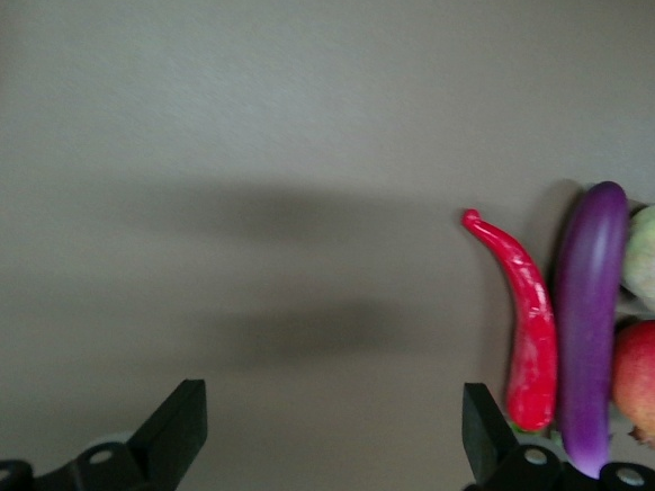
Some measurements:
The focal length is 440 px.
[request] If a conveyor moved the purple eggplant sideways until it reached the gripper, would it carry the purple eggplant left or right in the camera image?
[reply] Left
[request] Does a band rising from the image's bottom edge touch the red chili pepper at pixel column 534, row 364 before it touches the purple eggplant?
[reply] Yes
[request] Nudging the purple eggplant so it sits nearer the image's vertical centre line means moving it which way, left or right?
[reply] Left
